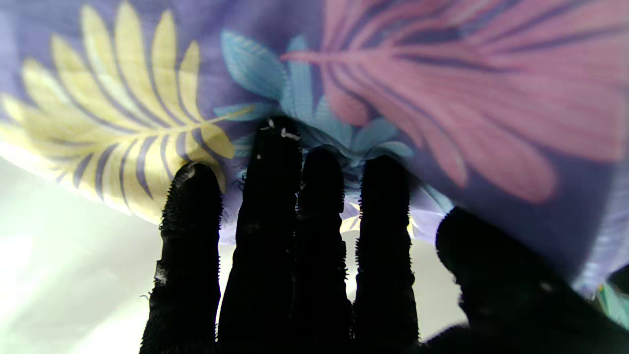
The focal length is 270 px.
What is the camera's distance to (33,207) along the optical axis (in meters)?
0.490

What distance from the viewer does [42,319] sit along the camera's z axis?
491 millimetres

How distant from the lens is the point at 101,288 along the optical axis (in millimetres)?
521

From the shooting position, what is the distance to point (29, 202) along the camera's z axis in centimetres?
48.8

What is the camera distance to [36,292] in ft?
1.611

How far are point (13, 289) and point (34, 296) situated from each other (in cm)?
3.6

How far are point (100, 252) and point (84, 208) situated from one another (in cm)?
9.2

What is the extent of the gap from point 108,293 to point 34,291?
0.409 ft

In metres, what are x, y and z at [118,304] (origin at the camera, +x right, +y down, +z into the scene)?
(-0.375, 0.247, 0.527)

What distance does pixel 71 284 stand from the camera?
50.8 centimetres

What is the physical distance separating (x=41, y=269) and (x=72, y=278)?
0.055m

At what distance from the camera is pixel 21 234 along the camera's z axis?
1.590 feet

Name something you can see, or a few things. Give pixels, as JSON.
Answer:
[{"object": "fabric", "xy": [442, 73]}]

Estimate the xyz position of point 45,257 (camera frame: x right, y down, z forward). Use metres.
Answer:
(-0.495, 0.146, 0.497)

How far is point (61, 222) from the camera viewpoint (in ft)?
1.658
